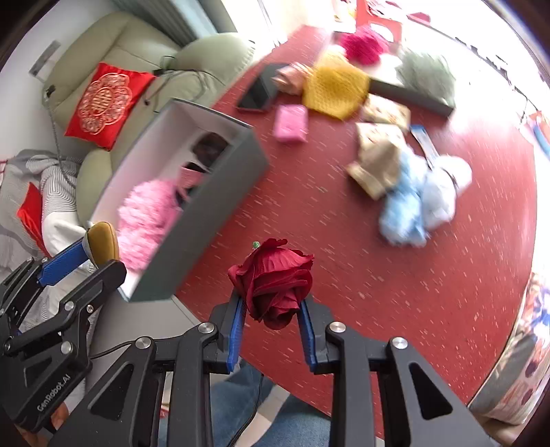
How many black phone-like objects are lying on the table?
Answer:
Just one
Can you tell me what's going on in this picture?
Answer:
A black gripper holds a crumpled dark red bundle over a reddish-brown table scattered with soft, colorful items, next to a grey box with fluffy pink things inside.
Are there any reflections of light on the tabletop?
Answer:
Yes, many small bright spots
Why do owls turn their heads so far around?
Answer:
Their eyes can barely move in their sockets, so they turn their heads to look around.
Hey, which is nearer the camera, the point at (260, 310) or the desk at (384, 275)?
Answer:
The point at (260, 310)
